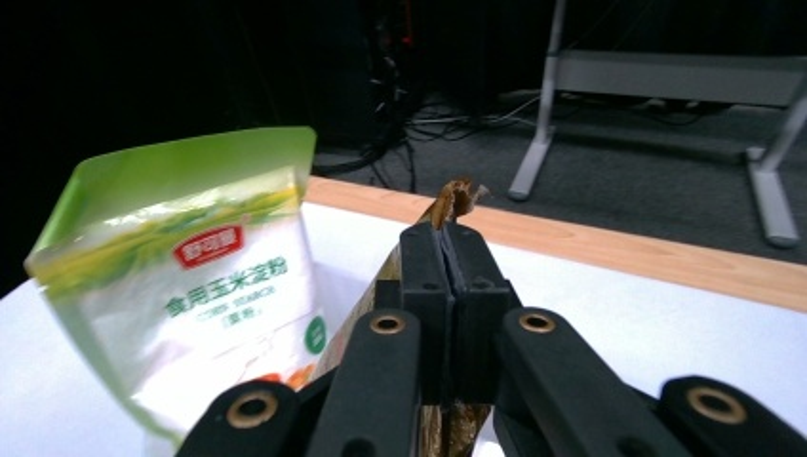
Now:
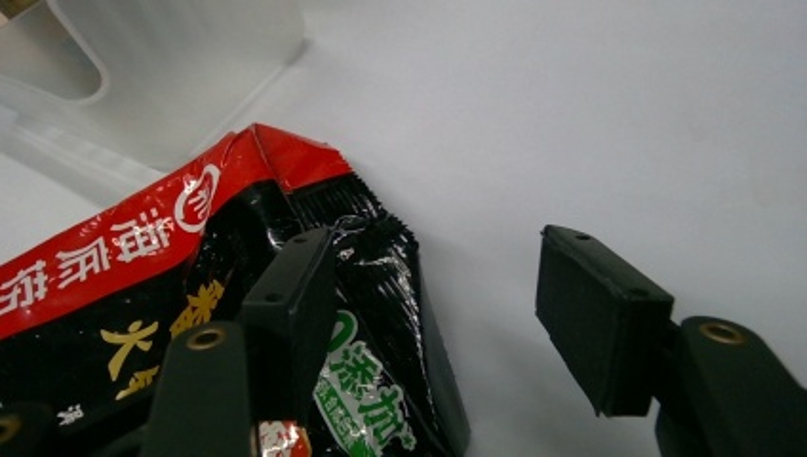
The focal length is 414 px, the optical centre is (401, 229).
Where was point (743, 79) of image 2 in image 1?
out of view
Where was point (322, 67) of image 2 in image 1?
out of view
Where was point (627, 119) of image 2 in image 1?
out of view
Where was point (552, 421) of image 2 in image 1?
out of view
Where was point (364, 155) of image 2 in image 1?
out of view
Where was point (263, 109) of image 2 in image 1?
out of view
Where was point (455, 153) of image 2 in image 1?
out of view
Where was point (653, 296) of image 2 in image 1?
on the gripper
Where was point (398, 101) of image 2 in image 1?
out of view
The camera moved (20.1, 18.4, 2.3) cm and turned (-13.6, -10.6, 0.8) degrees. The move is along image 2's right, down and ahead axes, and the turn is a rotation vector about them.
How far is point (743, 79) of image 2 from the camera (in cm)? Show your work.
Match in image 1: out of view, so can't triangulate
Depth by eye ≈ 16.5 cm
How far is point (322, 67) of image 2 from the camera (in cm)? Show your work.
Match in image 1: out of view, so can't triangulate
Depth by eye ≈ 24.2 cm
